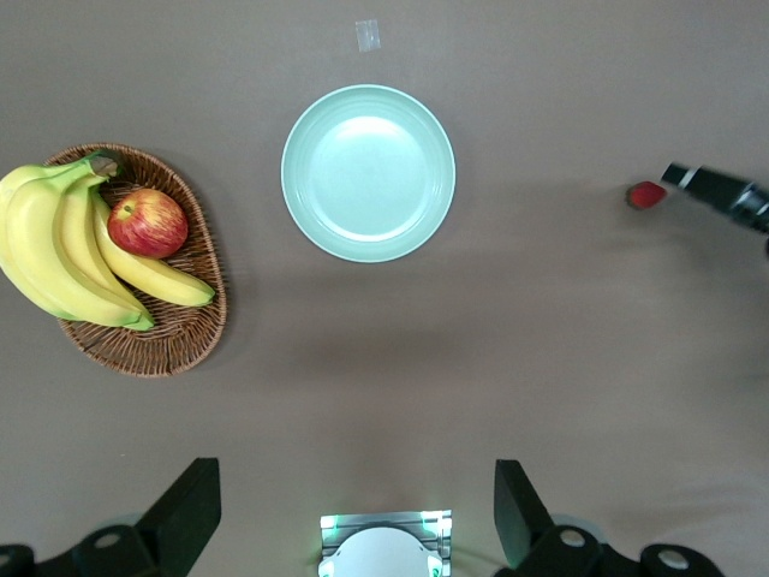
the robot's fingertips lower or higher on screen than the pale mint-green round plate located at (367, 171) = lower
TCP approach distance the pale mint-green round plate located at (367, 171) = 39.8 cm
